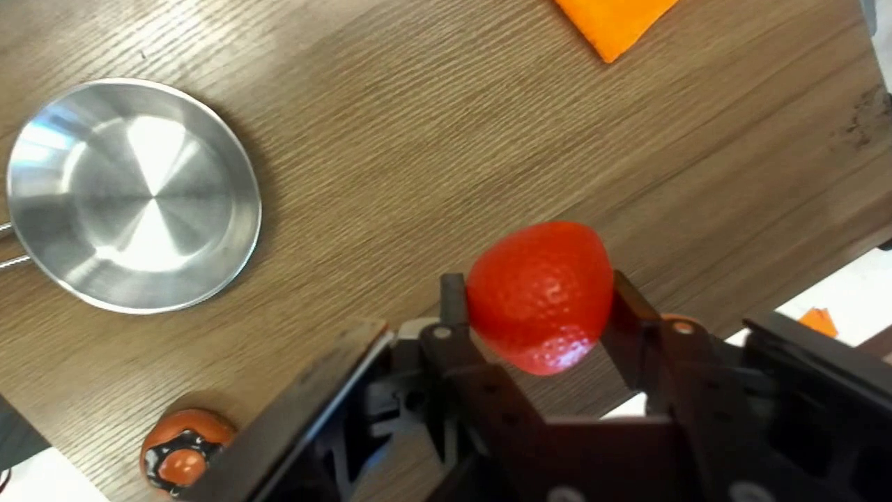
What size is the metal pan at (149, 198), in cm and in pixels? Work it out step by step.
Physical span: about 14.2 cm
Opposite edges: (69, 91), (198, 303)
Apparent span = sqrt((198 - 69)^2 + (303 - 91)^2) = 248 px
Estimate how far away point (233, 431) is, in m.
0.362
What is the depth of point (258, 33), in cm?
31.5
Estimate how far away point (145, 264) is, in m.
0.333
